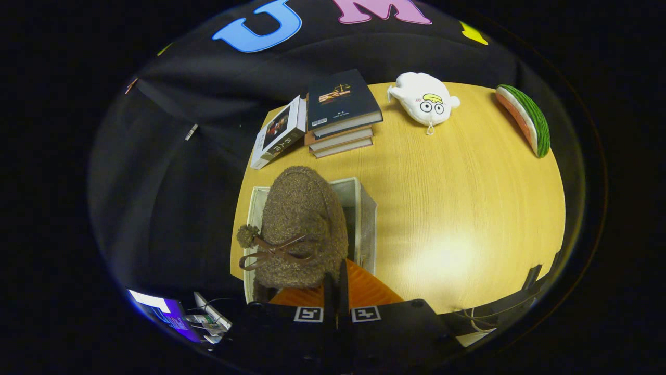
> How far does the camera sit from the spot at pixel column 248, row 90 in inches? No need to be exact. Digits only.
23
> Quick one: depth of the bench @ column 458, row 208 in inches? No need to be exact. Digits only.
12
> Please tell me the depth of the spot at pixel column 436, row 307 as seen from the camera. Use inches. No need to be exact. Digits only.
10
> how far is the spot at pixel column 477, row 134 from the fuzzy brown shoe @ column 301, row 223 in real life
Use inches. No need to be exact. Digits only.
19
